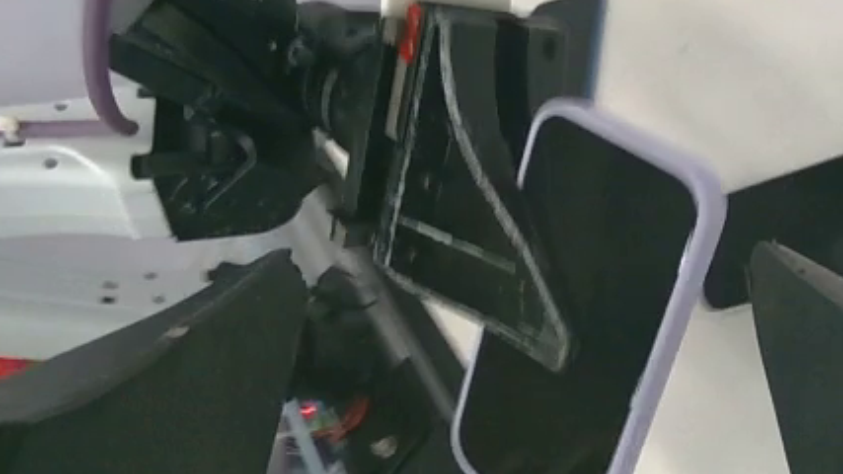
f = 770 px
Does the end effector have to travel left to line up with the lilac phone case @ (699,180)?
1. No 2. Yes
1
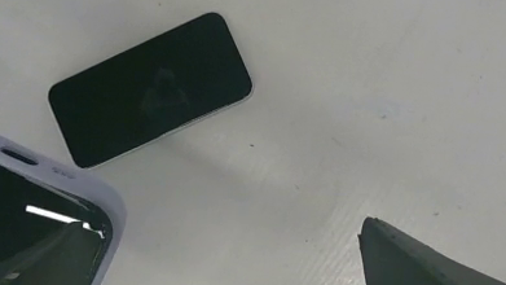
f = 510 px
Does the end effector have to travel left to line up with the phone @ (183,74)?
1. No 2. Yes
2
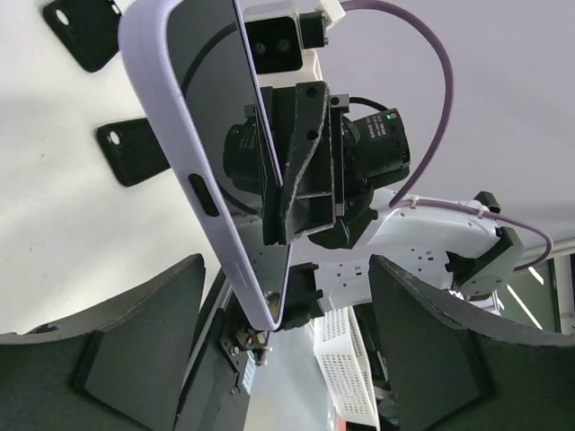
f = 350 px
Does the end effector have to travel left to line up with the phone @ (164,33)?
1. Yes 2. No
1
